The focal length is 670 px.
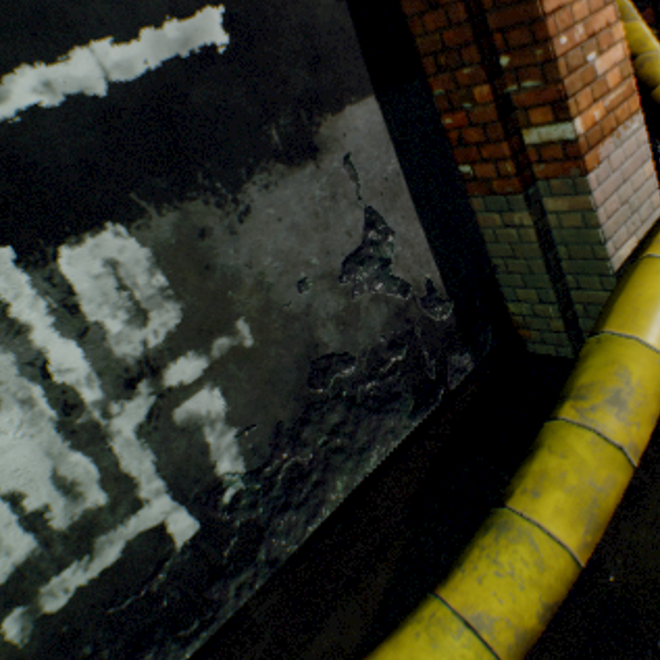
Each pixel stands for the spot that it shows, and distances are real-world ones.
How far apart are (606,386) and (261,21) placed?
2.07 m

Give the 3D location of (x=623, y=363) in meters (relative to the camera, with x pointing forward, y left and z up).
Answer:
(2.75, -1.29, -0.14)

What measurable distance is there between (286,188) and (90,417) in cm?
115

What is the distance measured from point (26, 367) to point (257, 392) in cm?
87

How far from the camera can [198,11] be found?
2.49m

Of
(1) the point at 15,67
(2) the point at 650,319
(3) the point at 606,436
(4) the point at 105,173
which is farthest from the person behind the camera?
(2) the point at 650,319

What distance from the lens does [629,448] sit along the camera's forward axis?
8.75ft

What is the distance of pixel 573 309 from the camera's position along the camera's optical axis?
3529 mm

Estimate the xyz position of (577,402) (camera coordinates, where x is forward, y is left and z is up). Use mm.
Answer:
(2766, -1077, -311)

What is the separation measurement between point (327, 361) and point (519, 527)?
110 centimetres

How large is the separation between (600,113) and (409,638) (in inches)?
97.3

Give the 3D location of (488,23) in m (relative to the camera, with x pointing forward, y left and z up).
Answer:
(2.92, -0.74, 1.42)

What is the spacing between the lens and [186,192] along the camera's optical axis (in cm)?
258

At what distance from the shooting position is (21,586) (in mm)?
2420

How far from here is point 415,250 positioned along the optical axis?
10.9 ft

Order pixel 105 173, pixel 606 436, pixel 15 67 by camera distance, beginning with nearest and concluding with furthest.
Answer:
pixel 15 67 → pixel 105 173 → pixel 606 436

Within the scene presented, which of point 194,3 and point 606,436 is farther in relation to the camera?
point 606,436

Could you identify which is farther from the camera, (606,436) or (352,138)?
(352,138)

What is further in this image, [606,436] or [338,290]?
[338,290]

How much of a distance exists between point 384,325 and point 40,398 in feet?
4.93

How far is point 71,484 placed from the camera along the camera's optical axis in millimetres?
2475

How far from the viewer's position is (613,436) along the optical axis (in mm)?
2653

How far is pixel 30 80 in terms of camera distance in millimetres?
2208
